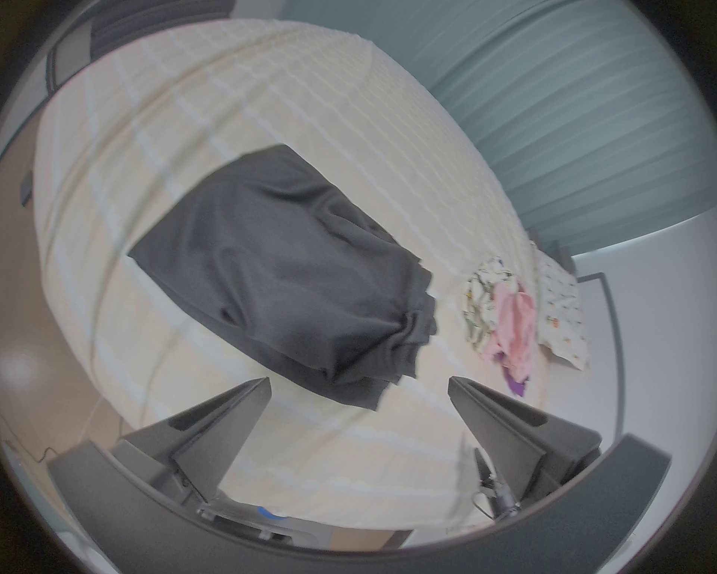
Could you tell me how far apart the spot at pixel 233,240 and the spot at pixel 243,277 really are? 0.038 m
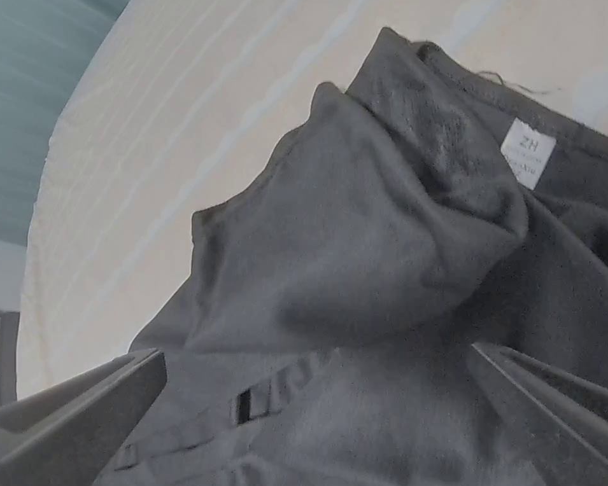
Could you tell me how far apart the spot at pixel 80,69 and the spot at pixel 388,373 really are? 1.677 m
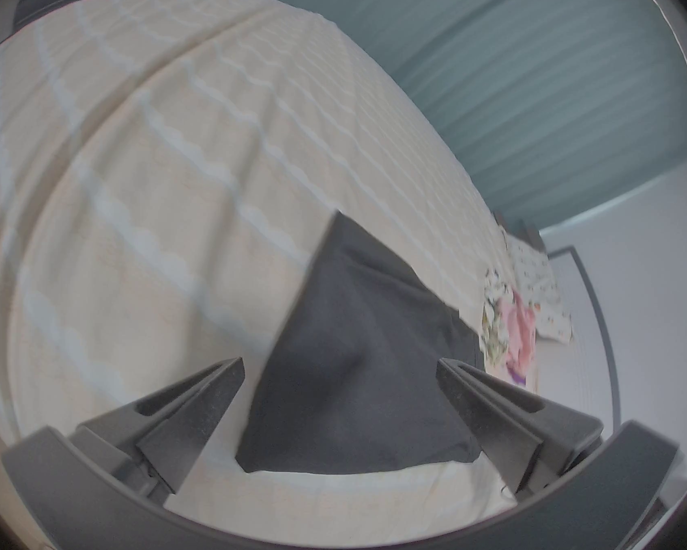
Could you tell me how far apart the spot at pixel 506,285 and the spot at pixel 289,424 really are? 0.629 m
